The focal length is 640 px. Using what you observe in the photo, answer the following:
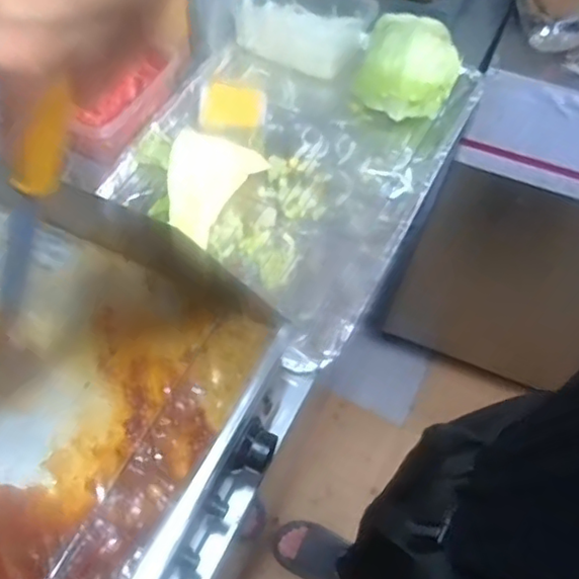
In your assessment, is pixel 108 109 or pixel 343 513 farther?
pixel 343 513

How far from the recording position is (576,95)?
3.339 ft

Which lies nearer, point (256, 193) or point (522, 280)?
point (256, 193)

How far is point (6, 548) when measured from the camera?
0.455 m

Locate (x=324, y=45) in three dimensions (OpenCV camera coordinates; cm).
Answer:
(4.8, -36.6, 101.5)

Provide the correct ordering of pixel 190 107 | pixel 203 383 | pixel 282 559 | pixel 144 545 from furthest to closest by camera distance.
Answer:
pixel 282 559
pixel 190 107
pixel 203 383
pixel 144 545

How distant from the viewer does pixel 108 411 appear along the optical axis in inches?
20.70

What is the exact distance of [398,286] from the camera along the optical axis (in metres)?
1.512

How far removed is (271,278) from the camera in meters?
0.796

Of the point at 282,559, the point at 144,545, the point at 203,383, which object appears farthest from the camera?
the point at 282,559

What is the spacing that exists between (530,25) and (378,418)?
0.868 m

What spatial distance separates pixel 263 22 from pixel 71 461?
770 millimetres

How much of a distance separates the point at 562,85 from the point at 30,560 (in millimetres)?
957

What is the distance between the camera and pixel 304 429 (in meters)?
1.456

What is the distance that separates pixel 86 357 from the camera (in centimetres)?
55.1

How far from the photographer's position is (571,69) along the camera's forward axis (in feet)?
3.289

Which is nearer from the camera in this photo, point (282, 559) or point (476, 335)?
point (282, 559)

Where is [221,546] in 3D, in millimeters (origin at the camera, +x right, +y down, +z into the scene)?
(-68, 256, 610)

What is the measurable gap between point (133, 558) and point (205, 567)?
0.466 ft

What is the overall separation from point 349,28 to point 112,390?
717 mm

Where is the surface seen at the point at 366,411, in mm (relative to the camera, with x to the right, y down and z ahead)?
(181, 295, 1533)

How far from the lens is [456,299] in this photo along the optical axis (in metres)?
1.475

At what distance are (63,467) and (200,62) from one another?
723 mm
